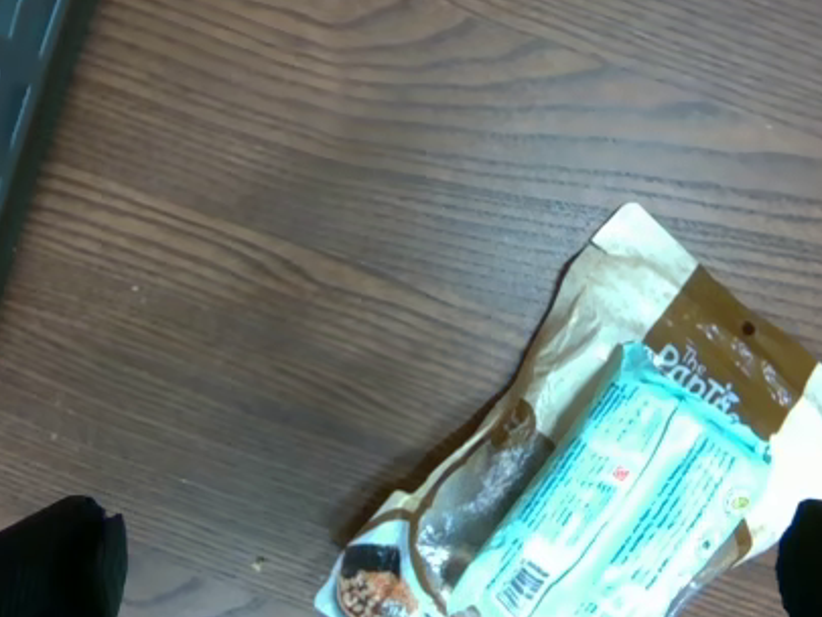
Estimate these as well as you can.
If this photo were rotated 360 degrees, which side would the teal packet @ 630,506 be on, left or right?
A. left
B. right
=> B.
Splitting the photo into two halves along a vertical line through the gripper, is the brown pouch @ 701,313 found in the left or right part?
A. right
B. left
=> A.
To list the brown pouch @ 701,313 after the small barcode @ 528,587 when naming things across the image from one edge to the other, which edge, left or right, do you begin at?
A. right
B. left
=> B.
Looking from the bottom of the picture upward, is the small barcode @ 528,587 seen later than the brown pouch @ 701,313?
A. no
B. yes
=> A.
